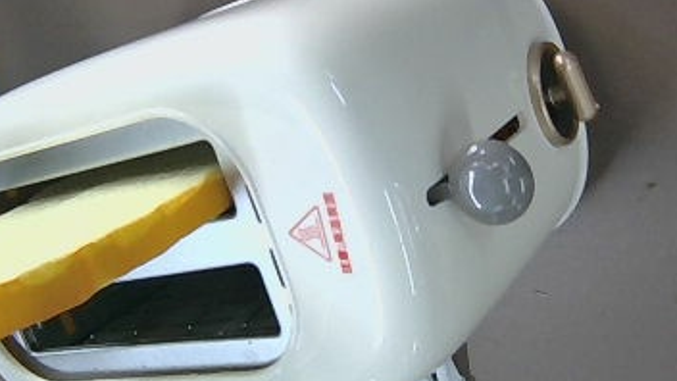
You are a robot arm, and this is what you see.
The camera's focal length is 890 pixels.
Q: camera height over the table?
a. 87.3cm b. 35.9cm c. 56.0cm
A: b. 35.9cm
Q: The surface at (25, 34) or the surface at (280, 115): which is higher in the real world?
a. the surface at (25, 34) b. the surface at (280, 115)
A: b. the surface at (280, 115)
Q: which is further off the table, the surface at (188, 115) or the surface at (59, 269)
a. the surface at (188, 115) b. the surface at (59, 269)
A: b. the surface at (59, 269)
